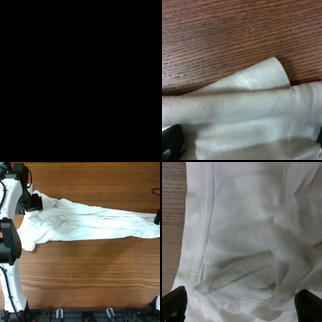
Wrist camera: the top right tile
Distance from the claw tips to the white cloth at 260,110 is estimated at 1.6cm.
